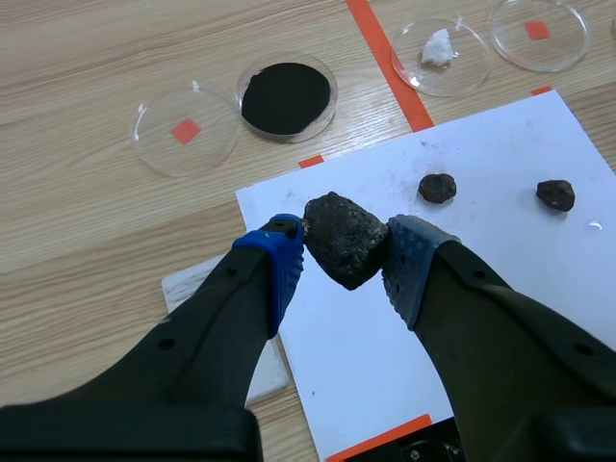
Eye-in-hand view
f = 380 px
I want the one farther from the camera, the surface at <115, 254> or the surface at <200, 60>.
surface at <200, 60>
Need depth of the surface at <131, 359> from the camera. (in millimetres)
73
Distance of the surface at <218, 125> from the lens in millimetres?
328
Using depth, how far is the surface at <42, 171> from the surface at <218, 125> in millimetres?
152
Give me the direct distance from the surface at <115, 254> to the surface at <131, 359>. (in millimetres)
247
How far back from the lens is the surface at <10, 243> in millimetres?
295
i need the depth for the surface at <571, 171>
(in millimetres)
310
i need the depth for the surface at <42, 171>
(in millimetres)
315
